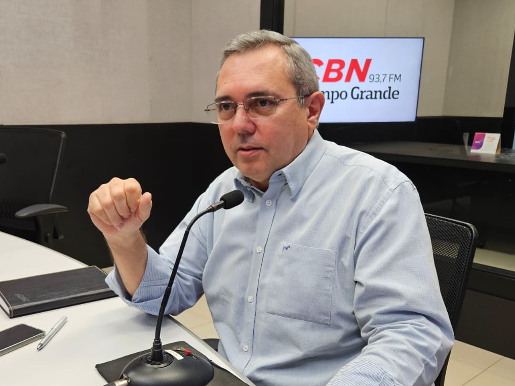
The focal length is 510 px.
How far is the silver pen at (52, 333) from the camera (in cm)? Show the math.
Edges: (67, 316), (37, 350)
Real size across the view: about 9.8 cm
Apparent size = sqrt((67 - 37)^2 + (350 - 316)^2) = 45 px
Distance = focal length * real size / apparent size = 510 * 9.8 / 45 = 111.1 cm
